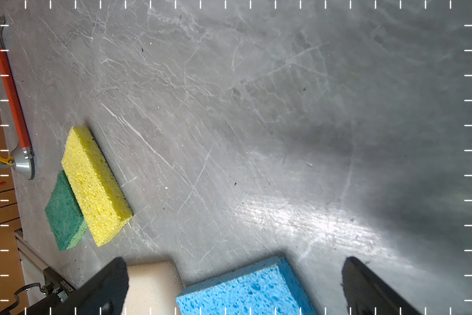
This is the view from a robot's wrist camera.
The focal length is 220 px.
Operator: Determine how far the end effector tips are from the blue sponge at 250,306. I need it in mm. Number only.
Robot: 83
